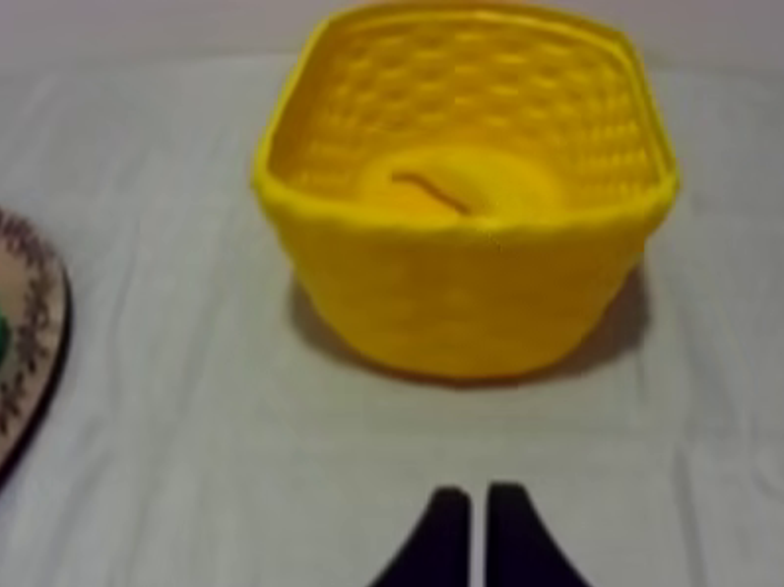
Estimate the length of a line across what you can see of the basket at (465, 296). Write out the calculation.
Real span ≈ 17.0 cm
Opposite edges: (255, 190), (678, 190)
Apparent span = 678 - 255 = 423 px
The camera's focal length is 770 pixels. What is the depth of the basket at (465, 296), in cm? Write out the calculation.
Distance from the camera = focal length × real span / apparent span = 770 × 17.0 / 423 = 30.9 cm
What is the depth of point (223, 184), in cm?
45.5
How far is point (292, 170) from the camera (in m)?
0.353
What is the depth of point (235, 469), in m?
0.323
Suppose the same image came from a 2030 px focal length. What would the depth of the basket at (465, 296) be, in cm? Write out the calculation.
Distance from the camera = focal length × real span / apparent span = 2030 × 17.0 / 423 = 81.6 cm
